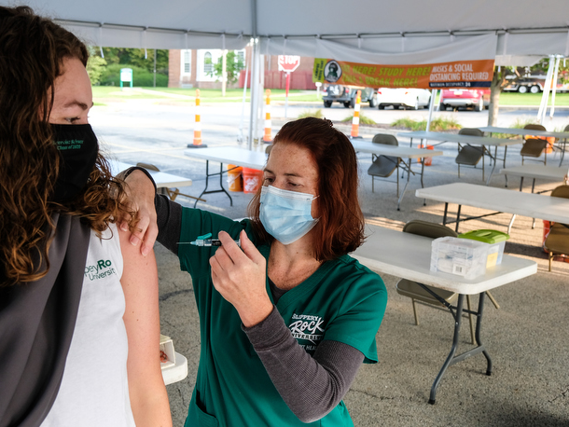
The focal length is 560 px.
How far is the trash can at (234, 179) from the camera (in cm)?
819.5
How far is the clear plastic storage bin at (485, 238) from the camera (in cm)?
311.7
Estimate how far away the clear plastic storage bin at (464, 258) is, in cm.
296.7
